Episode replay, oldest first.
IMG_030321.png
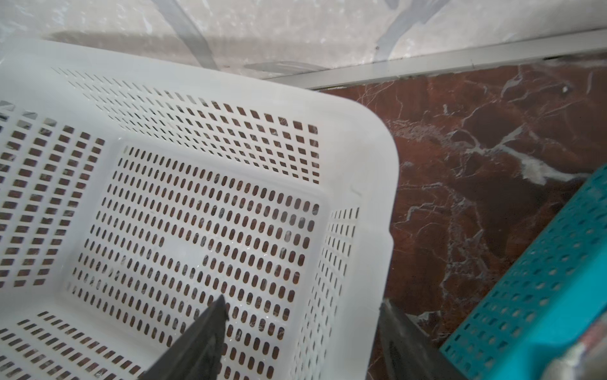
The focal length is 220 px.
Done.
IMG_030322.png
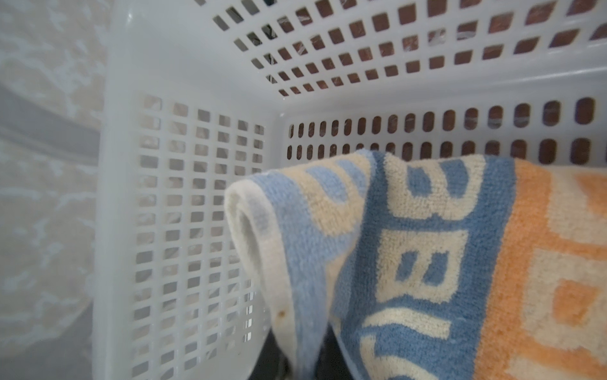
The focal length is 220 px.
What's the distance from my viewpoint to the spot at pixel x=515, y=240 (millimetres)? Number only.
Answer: 84
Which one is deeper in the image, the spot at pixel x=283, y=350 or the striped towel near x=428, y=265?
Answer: striped towel near x=428, y=265
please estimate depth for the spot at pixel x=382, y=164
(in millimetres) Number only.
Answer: 97
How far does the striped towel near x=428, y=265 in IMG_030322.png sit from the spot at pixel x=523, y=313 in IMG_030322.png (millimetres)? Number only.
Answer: 33
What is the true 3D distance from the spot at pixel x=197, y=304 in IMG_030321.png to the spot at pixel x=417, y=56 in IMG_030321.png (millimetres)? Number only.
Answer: 349
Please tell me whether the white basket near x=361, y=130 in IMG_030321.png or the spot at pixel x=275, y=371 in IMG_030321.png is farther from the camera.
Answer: spot at pixel x=275, y=371 in IMG_030321.png
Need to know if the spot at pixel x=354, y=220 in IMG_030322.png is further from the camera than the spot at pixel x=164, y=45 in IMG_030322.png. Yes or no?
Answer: no
